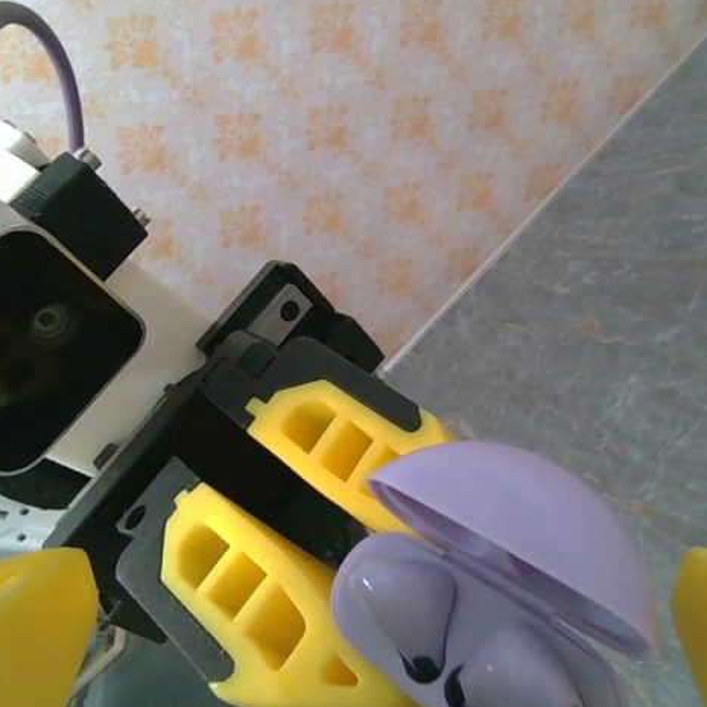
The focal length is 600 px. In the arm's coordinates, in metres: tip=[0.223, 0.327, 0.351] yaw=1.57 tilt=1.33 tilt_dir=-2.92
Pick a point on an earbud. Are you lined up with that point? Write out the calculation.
Earbud: pixel (408, 596)
Spot straight below the gripper: (384, 575)
Offset right in the picture: about 0.003 m
Offset up in the picture: about -0.004 m
Picture right, in the arm's axes = (cos(yaw), sin(yaw)) = (cos(1.57), sin(1.57)) = (0.001, 1.000)
Picture up, in the arm's axes = (-sin(yaw), cos(yaw)) = (-1.000, 0.001)
Move = offset right * picture right + offset up * picture up = 0.003 * (0.001, 1.000) + (-0.004) * (-1.000, 0.001) = (0.004, 0.003) m
Target = tip + move = (0.223, 0.327) + (0.004, 0.003) = (0.227, 0.330) m
Distance to move = sqrt(0.004^2 + 0.003^2) = 0.005 m
Lined up (within 0.02 m)? 0.005 < 0.02, so yes
